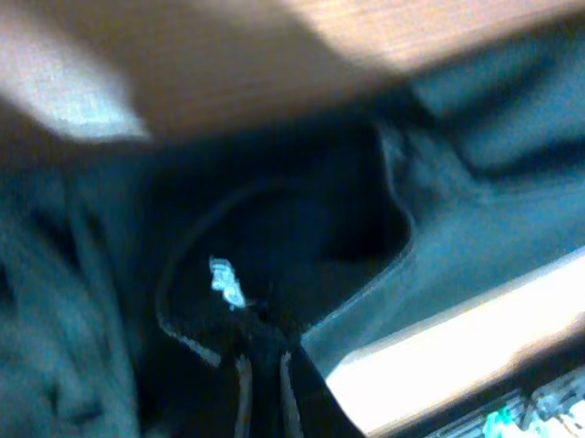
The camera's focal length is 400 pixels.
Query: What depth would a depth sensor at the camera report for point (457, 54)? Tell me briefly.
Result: From the viewpoint of this photo, point (457, 54) is 19.2 cm away.
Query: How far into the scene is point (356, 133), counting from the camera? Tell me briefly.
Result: Point (356, 133) is at a depth of 18.3 cm.
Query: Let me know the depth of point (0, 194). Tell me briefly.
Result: Point (0, 194) has a depth from the camera of 13.0 cm.
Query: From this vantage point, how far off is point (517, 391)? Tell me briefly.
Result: Measured from the camera, point (517, 391) is 37.0 cm away.
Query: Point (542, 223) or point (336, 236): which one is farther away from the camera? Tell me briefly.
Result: Between point (542, 223) and point (336, 236), the one lying at greater depth is point (542, 223).
